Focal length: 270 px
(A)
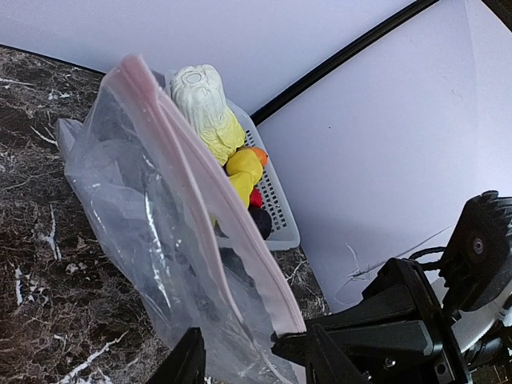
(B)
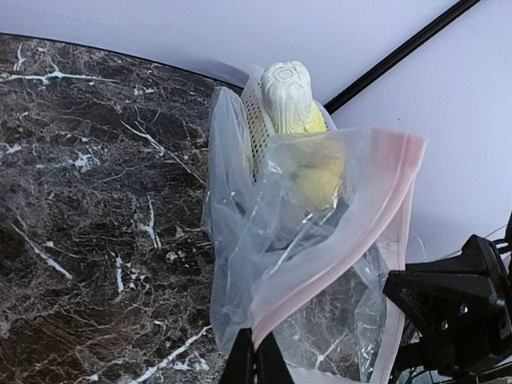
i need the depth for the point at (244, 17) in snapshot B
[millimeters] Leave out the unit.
485
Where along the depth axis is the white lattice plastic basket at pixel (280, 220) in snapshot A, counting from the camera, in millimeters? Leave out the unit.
539
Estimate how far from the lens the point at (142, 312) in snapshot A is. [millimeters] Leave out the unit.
306
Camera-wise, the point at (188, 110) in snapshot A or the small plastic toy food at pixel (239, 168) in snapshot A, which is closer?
point at (188, 110) in snapshot A
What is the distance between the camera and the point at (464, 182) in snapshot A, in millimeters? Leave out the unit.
579
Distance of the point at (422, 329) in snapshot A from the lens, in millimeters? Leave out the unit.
112
